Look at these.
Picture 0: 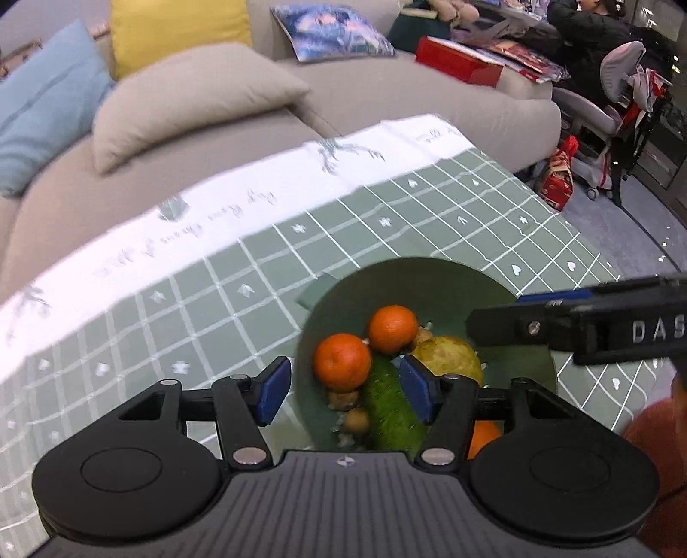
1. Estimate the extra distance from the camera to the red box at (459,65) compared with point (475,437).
55.1cm.
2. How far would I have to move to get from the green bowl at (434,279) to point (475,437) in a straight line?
13.5cm.
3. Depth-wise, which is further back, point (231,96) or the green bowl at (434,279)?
Point (231,96).
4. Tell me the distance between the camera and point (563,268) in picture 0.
36.2cm.
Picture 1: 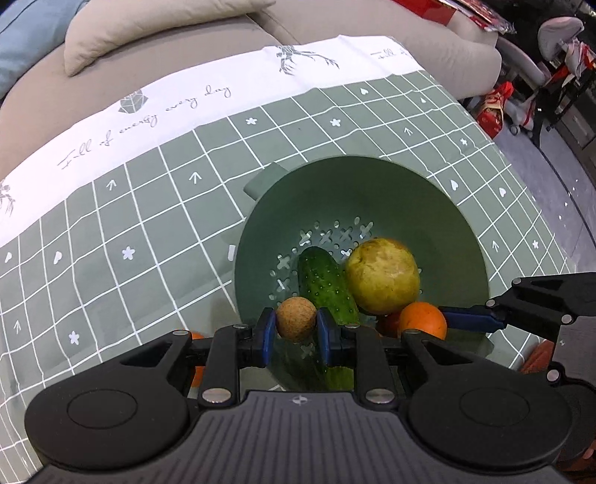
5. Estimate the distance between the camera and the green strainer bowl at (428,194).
21.8cm.
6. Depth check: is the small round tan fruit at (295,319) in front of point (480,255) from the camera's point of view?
Yes.
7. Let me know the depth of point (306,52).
39.9cm.
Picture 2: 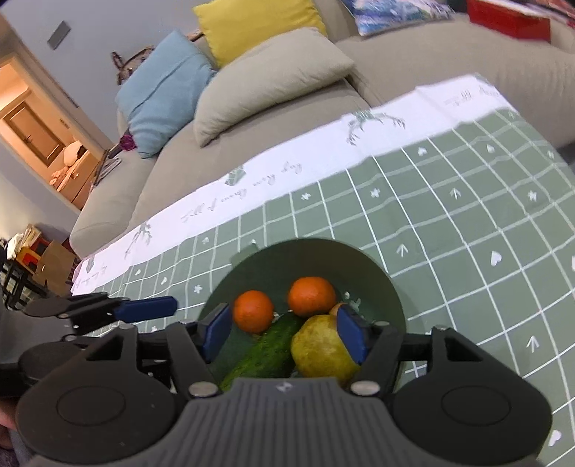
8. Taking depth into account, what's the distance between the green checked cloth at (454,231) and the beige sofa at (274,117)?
48.2cm.
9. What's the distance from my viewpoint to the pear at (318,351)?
20.2cm.
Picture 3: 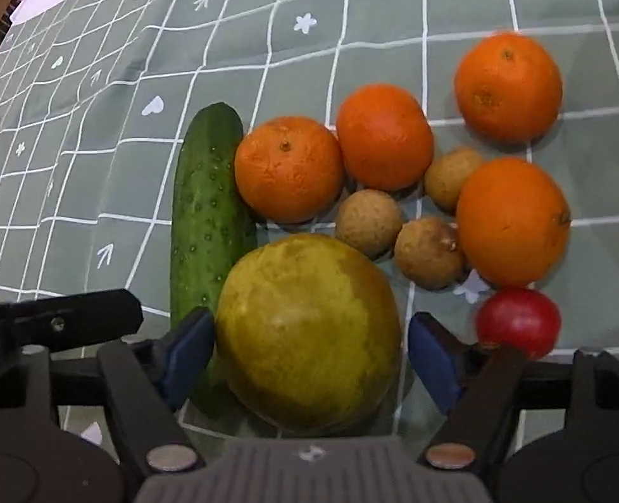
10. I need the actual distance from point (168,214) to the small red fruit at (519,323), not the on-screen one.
18.4cm.
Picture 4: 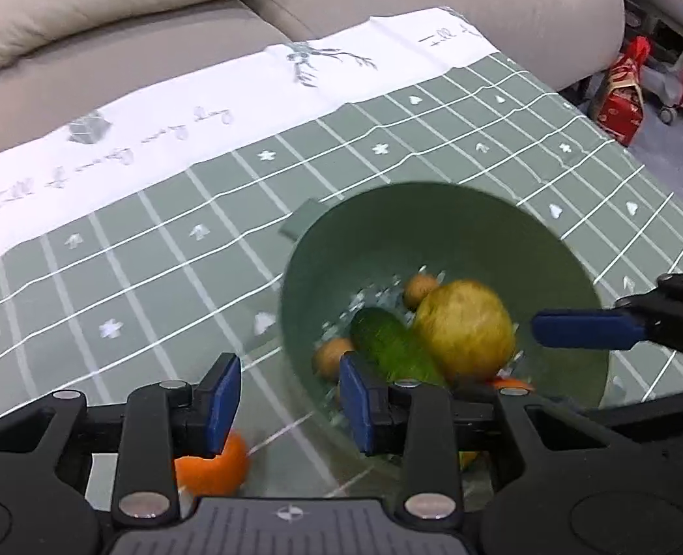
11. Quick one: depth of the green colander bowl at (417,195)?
31.5cm.
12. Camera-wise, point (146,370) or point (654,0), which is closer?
Point (146,370).
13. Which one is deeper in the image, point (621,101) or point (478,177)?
Point (621,101).
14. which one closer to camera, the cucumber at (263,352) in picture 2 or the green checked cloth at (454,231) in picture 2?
The cucumber.
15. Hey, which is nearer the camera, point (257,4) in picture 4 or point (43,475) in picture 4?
Point (43,475) in picture 4.
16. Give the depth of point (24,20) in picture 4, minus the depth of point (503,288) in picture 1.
17.8cm.
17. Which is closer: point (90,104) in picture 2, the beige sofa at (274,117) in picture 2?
The beige sofa at (274,117) in picture 2.
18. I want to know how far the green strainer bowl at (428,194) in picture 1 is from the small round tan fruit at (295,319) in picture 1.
15.8cm.
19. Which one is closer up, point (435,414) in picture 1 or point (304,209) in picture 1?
Point (435,414) in picture 1.
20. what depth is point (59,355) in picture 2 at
10.4cm.
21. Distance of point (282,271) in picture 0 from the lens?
34.3cm.
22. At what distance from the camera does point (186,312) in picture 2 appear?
37.9cm.
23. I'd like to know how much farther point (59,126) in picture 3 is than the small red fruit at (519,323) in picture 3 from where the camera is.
19.7cm.
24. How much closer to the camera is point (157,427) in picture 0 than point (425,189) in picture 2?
25.1cm.
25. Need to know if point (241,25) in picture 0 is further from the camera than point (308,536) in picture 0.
Yes.
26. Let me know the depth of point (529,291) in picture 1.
13.7cm.
